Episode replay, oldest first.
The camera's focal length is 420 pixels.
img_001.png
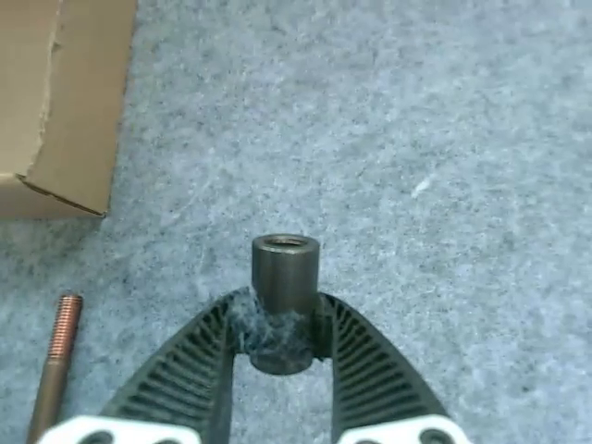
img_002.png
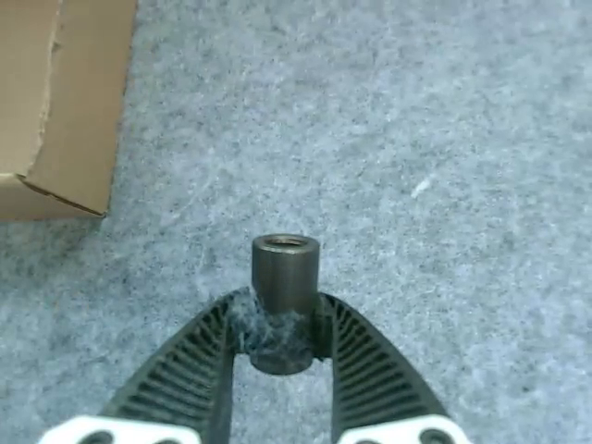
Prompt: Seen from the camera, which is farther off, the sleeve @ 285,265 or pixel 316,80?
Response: pixel 316,80

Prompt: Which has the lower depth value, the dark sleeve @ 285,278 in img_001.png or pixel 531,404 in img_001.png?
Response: the dark sleeve @ 285,278 in img_001.png

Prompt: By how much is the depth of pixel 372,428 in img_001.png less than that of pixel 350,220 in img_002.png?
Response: 4.1 inches

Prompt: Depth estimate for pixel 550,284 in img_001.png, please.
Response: around 6.3 inches

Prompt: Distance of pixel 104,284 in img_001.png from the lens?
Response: around 7.6 inches

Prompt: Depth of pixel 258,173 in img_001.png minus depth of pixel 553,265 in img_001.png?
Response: around 1.2 inches

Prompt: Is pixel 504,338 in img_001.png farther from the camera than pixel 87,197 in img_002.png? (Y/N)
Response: N

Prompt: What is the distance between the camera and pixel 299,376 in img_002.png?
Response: around 6.6 inches

